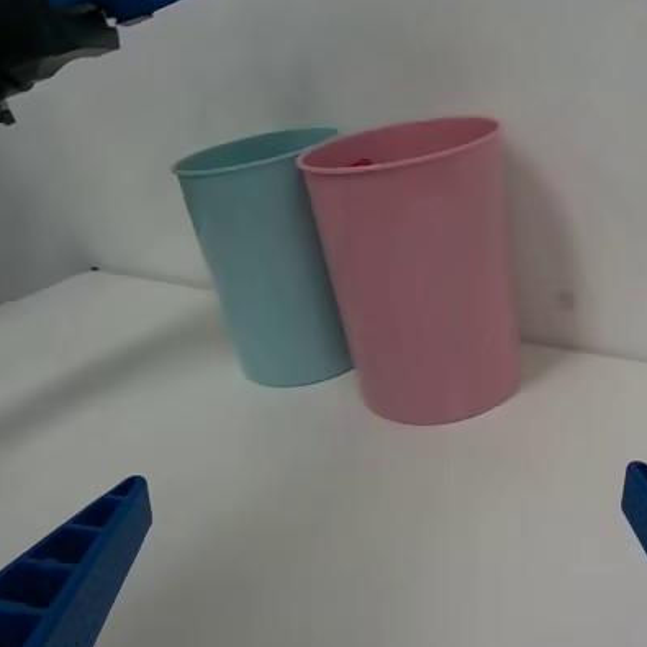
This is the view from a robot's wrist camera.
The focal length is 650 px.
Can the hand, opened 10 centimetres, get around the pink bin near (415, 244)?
Nope
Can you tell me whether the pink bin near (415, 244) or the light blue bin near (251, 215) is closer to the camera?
pink bin
